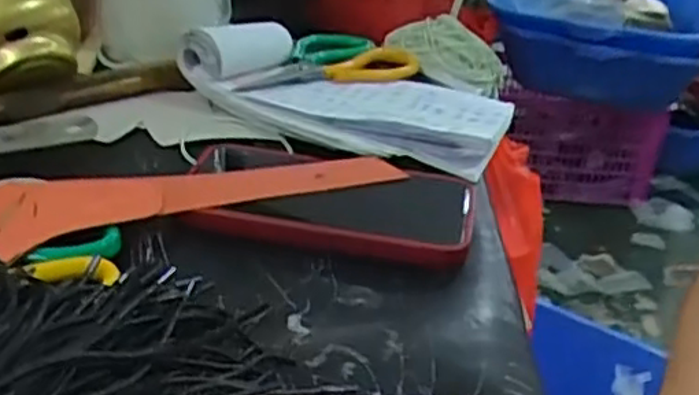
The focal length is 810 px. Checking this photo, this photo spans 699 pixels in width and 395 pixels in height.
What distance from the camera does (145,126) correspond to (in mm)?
551

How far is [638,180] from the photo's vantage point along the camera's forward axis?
2360 mm

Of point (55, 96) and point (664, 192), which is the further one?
point (664, 192)

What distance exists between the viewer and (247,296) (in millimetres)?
404

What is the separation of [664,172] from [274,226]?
2.204 m

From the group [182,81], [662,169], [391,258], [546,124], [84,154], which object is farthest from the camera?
[662,169]

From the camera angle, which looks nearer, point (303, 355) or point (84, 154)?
point (303, 355)

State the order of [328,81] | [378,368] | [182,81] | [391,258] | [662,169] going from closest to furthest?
[378,368] → [391,258] → [182,81] → [328,81] → [662,169]

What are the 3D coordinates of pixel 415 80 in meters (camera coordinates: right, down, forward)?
(0.055, -0.097, 0.672)

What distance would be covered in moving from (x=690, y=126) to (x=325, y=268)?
2.305 metres

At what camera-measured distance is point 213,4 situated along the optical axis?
686 millimetres

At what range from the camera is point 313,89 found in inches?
23.92

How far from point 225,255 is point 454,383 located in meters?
0.143

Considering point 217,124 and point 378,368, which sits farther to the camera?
point 217,124

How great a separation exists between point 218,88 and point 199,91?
0.051 feet

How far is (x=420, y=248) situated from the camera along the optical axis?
42.5 cm

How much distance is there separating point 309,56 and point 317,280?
0.284 m

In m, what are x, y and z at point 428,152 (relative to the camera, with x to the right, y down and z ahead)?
(0.052, -0.029, 0.536)

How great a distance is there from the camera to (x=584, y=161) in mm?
2241

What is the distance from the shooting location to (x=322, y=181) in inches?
18.98

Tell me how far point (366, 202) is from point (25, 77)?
24.8 cm

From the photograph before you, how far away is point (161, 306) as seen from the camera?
310 mm

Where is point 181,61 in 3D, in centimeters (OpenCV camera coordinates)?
(-11.7, -9.5, 56.9)
